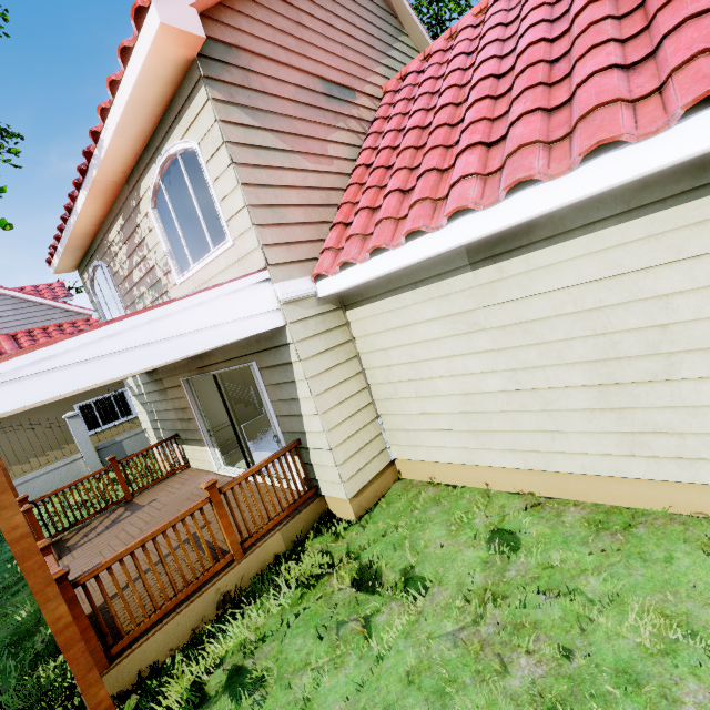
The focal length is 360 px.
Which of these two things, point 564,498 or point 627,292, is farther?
point 564,498

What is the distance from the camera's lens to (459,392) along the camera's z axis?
14.6ft

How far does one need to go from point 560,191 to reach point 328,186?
350cm

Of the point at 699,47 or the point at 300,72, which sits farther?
the point at 300,72

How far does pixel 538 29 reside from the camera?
3.85 m

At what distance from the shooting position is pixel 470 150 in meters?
3.58

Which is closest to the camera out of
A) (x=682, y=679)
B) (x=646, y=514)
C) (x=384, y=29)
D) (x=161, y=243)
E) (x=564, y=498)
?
(x=682, y=679)

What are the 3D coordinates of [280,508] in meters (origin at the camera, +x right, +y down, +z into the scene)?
(-1.09, 2.23, 5.16)

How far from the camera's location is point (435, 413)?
4.82 m

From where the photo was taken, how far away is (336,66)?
5891 mm

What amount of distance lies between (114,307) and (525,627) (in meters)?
9.94

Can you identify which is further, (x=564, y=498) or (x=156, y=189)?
(x=156, y=189)

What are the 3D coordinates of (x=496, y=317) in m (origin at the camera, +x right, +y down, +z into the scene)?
(1.55, -0.41, 3.89)

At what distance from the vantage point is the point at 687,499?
330 cm

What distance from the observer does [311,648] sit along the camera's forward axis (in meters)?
3.21

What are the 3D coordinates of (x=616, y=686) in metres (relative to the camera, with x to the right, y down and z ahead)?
(1.67, 2.12, 2.27)

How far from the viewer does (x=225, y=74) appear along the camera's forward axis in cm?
433

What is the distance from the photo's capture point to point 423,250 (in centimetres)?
368

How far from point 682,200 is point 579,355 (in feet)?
4.74

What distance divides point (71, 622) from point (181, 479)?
5366 mm

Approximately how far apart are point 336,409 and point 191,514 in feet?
6.85

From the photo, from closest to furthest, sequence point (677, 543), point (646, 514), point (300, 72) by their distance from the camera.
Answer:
point (677, 543)
point (646, 514)
point (300, 72)

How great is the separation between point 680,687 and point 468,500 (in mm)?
2449
